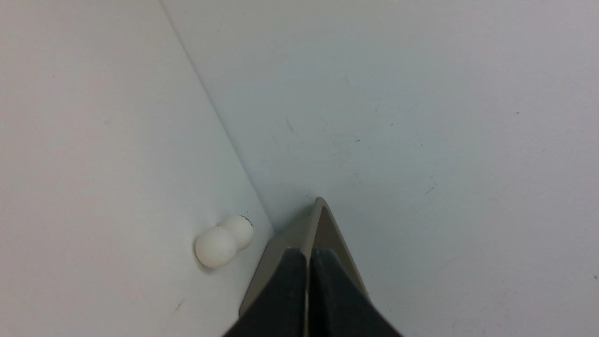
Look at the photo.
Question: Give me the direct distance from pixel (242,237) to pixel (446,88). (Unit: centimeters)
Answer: Straight line: 30.4 cm.

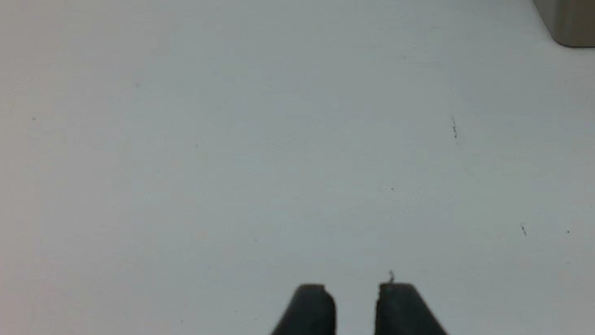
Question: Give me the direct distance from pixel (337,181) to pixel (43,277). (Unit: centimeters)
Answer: Straight line: 13.0 cm.

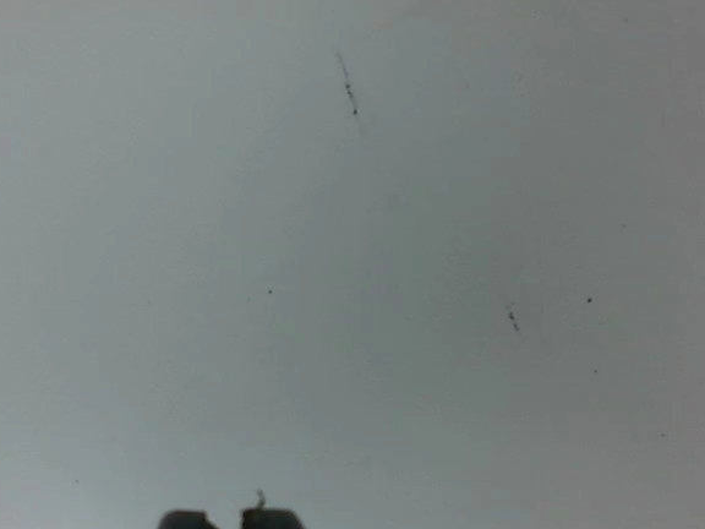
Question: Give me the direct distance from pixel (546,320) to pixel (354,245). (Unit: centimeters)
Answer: Straight line: 5.1 cm.

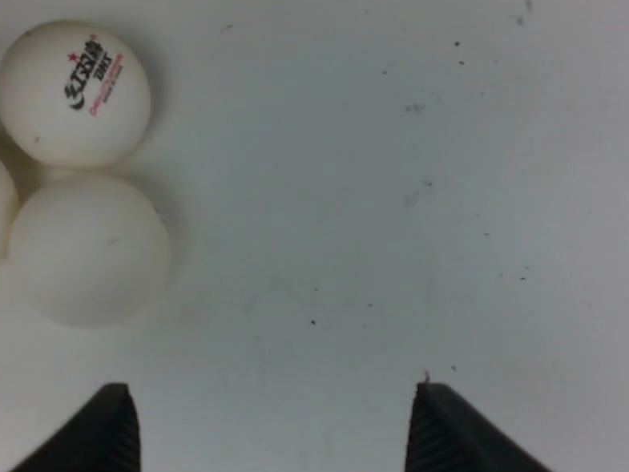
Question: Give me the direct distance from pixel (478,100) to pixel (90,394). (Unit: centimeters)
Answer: Straight line: 15.8 cm.

